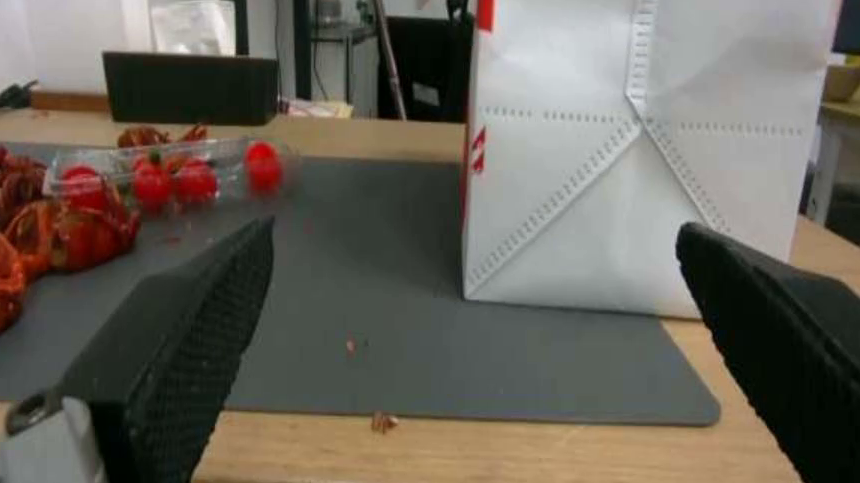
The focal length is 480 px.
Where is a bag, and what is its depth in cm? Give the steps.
Position in the image: (651, 100)
Endpoints: (472, 60), (822, 87)
Apparent span = √((822 - 472)² + (87 - 60)²) = 351 px
Actual span ≈ 19.6 cm
Distance = focal length × actual span / apparent span = 480 × 19.6 / 351 = 26.8 cm
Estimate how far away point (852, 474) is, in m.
0.07
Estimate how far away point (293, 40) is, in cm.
140.7
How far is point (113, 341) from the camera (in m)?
0.08
